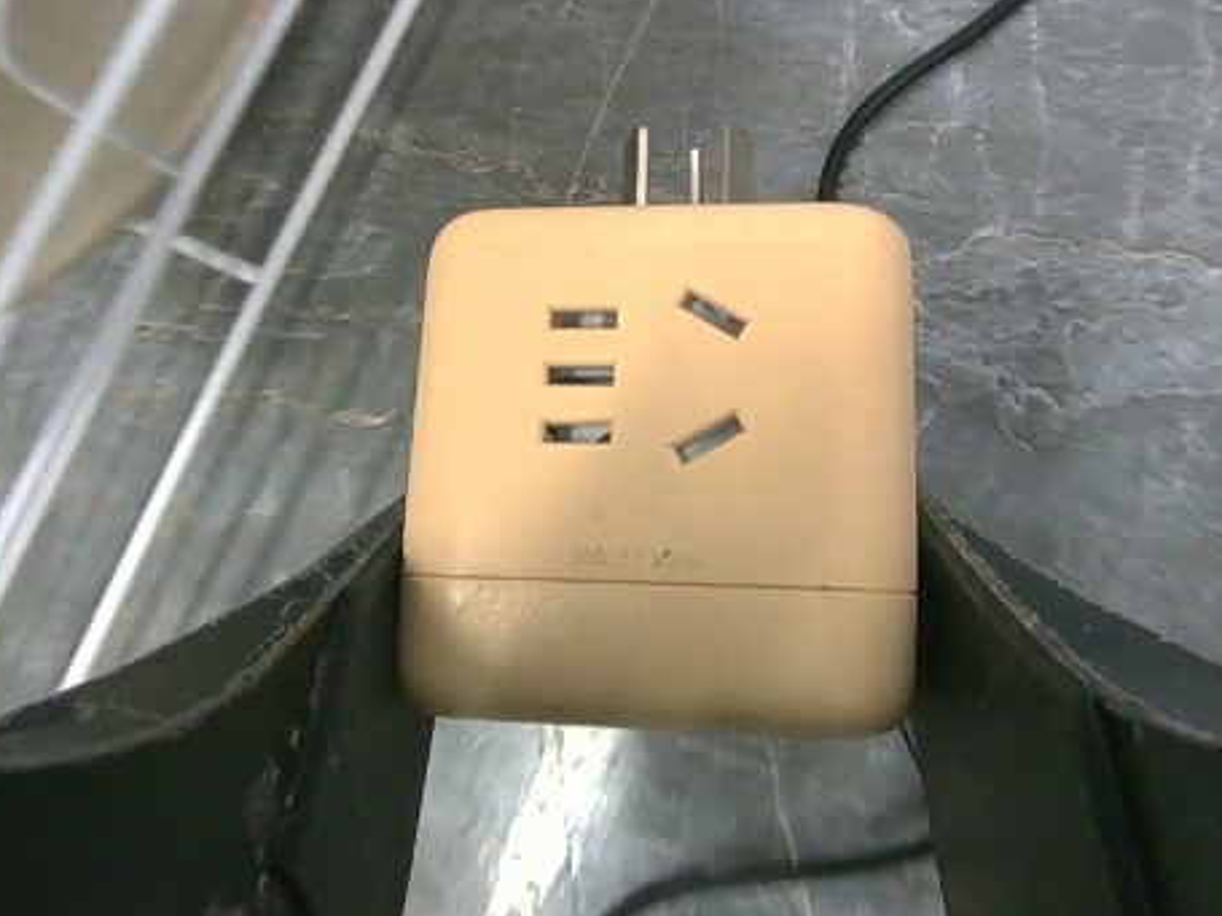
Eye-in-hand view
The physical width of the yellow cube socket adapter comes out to 57 mm.
